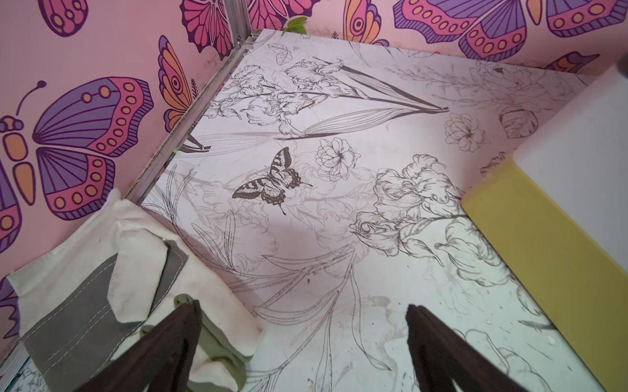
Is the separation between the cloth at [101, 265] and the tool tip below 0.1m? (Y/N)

N.

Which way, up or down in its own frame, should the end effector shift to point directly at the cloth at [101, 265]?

Down.

